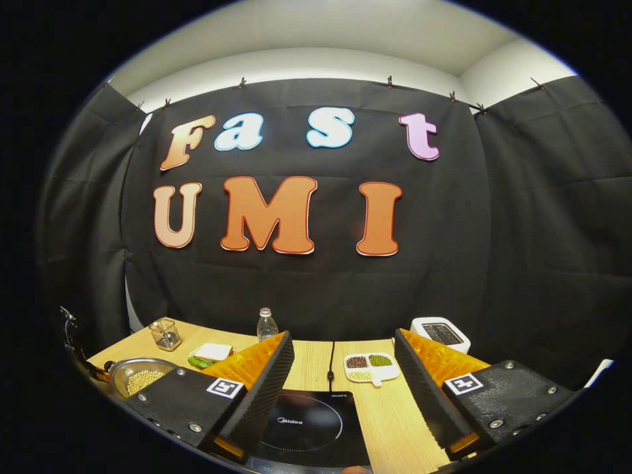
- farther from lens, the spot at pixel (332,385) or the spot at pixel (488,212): spot at pixel (488,212)
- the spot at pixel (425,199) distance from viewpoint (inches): 29.3
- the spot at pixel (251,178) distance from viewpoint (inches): 29.5
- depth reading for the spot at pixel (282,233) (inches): 29.5
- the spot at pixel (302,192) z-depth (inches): 29.2
